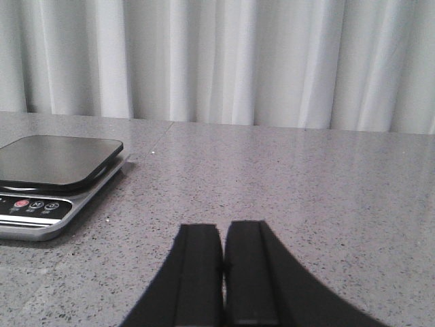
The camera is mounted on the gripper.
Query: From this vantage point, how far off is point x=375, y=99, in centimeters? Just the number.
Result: 70.5
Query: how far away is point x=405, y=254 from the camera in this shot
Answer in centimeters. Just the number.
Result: 31.0
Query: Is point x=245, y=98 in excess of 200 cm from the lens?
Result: No.
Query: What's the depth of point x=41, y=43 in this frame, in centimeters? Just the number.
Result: 71.8
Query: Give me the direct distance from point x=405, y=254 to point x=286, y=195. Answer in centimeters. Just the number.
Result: 14.2
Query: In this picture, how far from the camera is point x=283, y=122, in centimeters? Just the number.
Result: 74.5
